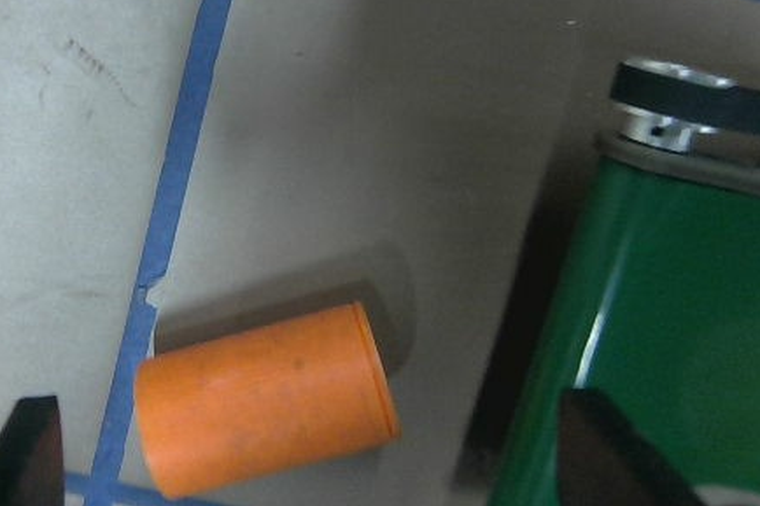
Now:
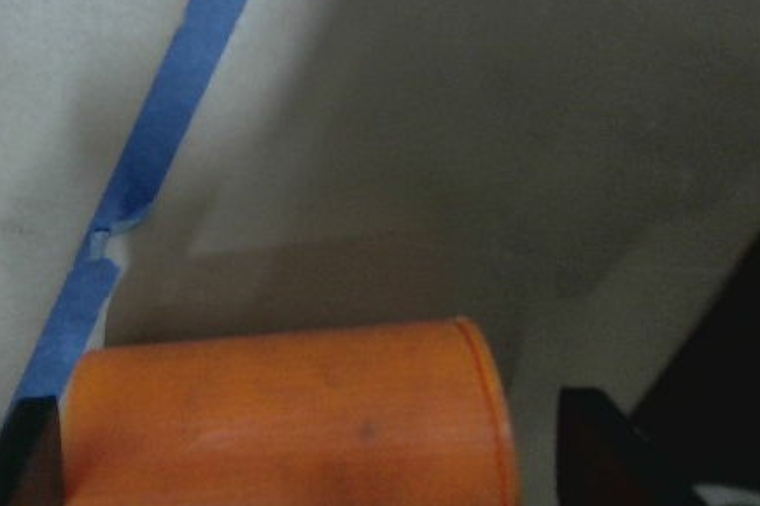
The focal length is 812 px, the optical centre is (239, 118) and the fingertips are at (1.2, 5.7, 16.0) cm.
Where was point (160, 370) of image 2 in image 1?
[183, 358]
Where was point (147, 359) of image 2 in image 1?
[176, 355]
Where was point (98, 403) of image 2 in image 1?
[151, 377]
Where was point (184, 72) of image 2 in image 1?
[171, 188]
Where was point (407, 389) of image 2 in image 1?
[318, 339]
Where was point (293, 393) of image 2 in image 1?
[257, 352]
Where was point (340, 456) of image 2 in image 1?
[286, 380]
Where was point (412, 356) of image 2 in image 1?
[321, 322]
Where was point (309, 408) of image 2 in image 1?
[267, 358]
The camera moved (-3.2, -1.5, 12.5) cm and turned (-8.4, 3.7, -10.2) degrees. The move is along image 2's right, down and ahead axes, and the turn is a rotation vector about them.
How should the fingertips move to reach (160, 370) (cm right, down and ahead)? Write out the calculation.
Same point in image 1: (183, 358)
Lens distortion: small
Corrected for the turn = (183, 358) rotated by (8.4, -3.7, 10.2) degrees = (102, 217)
Disparity in y = 217 − 370 = -153 px
Pixels from centre = 217 − 118 = 99 px
Depth = (focal length × move down − pixels from centre × move ahead) / disparity = (812 × (-1.5) − 99 × 12.5) / (-153) = (-1218 − 1237.5) / (-153) = -2455.5 / (-153) = 16.0 cm
Right of the camera = (x − centre x) × depth / focal length = (160 − 239) × 16.0 / 812 = -1.6 cm
Down from the camera = (y − centre y) × depth / focal length = (370 − 118) × 16.0 / 812 = 5.0 cm
Offset = (right, down, depth) − fingertips = (-1.6, 5.0, 16.0) − (1.2, 5.7, 16.0) = (-2.8, -0.7, 0.0) cm
Is that point where the fingertips would close? maybe
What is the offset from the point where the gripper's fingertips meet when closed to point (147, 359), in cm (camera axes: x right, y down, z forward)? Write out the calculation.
Same point in image 1: (176, 355)
Lens distortion: small
Corrected for the turn = (176, 355) rotated by (8.4, -3.7, 10.2) degrees = (96, 213)
Disparity in y = 213 − 359 = -146 px
Pixels from centre = 213 − 118 = 95 px
Depth = (focal length × move down − pixels from centre × move ahead) / disparity = (812 × (-1.5) − 95 × 12.5) / (-146) = (-1218 − 1187.5) / (-146) = -2405.5 / (-146) = 16.5 cm
Right of the camera = (x − centre x) × depth / focal length = (147 − 239) × 16.5 / 812 = -1.9 cm
Down from the camera = (y − centre y) × depth / focal length = (359 − 118) × 16.5 / 812 = 4.9 cm
Offset = (right, down, depth) − fingertips = (-1.9, 4.9, 16.5) − (1.2, 5.7, 16.0) = (-3.1, -0.8, 0.5) cm
Is that point where the fingertips would close? maybe
